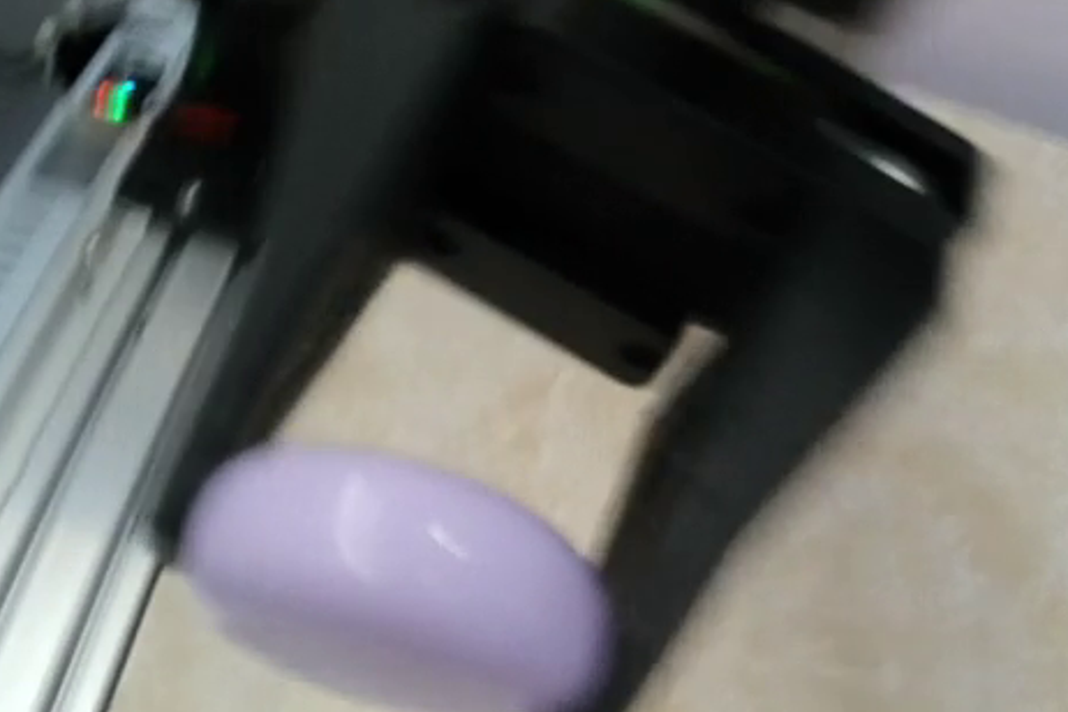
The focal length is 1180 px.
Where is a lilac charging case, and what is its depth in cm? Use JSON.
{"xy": [382, 576], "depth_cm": 11.6}
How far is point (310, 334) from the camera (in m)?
0.14
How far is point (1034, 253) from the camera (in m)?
0.65
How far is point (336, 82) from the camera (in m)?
0.14
